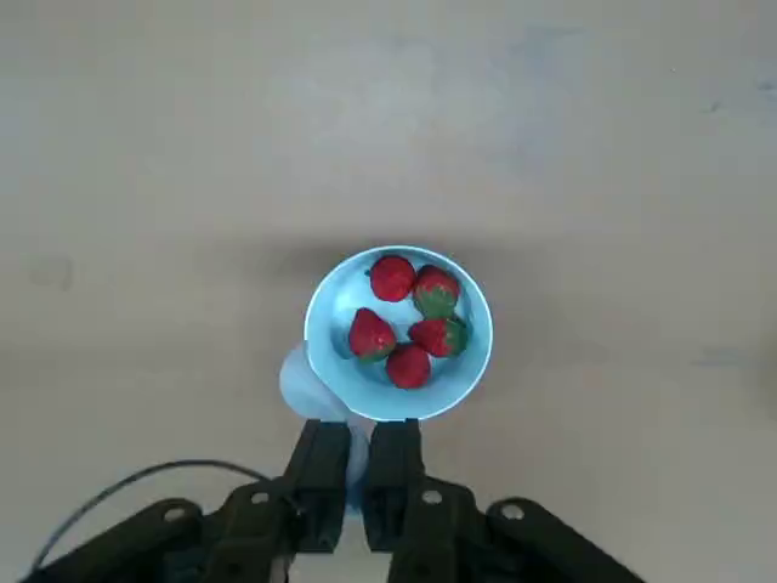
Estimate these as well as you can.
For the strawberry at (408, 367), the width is 1.2 in.
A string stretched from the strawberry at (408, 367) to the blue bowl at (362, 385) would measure 1.4 in.
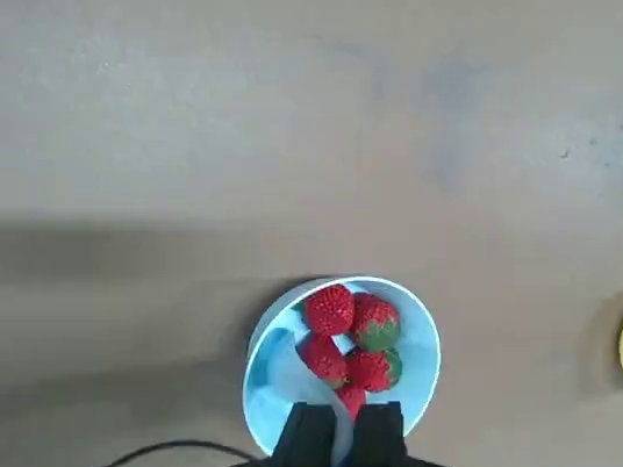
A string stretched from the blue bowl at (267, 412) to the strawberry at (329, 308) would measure 2.6 in.
